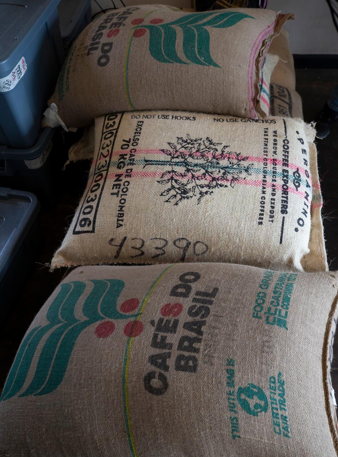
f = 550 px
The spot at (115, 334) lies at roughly 1.57 m from the camera.
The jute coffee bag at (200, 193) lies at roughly 1.93 m from the camera.
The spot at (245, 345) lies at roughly 1.49 m from the camera.
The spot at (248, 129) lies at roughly 2.10 m from the camera.
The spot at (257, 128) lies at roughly 2.11 m from the camera.
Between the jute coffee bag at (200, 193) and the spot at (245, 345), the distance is 0.63 m.
